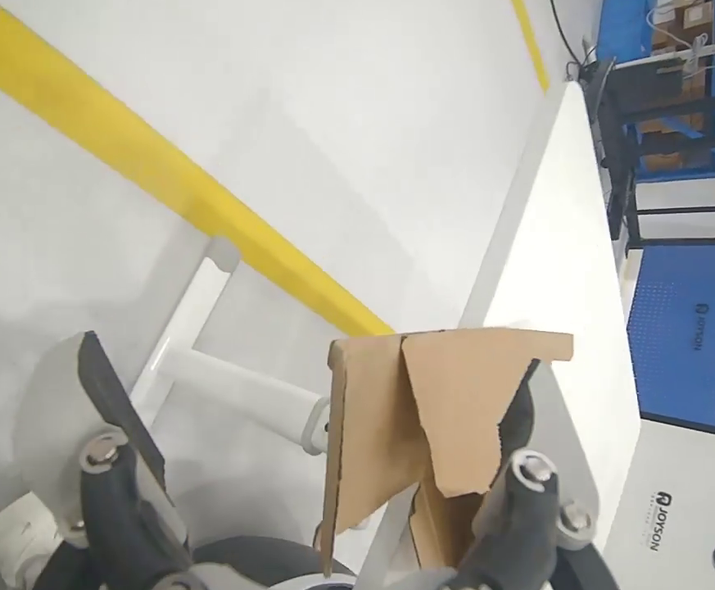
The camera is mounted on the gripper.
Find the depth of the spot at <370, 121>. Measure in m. 1.072 m
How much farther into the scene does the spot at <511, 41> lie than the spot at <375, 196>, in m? 0.560 m
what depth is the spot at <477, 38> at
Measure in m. 1.461 m
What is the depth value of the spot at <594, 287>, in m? 0.403 m
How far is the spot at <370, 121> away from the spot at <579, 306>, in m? 0.857 m
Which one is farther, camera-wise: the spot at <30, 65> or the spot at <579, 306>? the spot at <30, 65>
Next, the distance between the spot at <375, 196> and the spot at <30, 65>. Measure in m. 0.767 m
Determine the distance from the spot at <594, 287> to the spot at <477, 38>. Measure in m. 1.385 m
